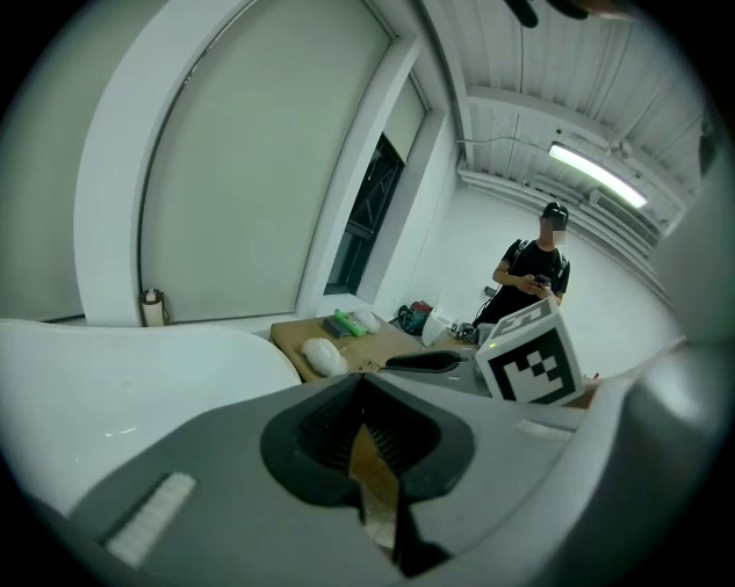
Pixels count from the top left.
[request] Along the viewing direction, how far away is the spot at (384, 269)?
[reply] 5.4ft
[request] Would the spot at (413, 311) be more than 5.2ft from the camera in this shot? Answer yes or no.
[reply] yes
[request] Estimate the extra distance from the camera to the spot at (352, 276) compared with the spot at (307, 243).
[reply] 2.8ft
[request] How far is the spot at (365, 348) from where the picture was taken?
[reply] 2.7ft
